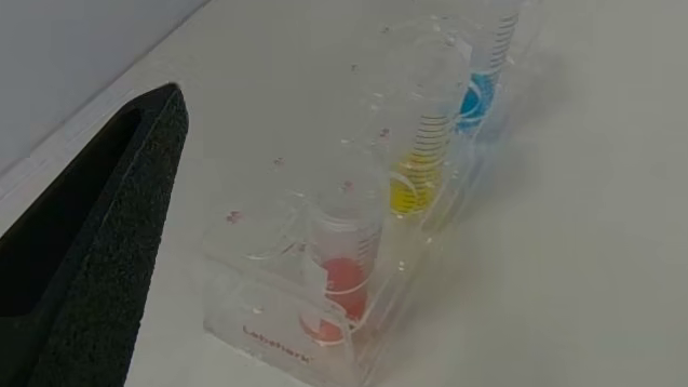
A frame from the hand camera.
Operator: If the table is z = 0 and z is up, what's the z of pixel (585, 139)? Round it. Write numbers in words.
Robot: zero centimetres
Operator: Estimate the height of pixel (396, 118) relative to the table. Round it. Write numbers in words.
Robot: five centimetres
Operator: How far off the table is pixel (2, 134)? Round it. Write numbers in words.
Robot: two centimetres
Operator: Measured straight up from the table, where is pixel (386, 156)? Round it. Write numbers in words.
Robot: six centimetres
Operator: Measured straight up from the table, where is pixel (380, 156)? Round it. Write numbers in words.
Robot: six centimetres
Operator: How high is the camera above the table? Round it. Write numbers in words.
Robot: thirty-two centimetres
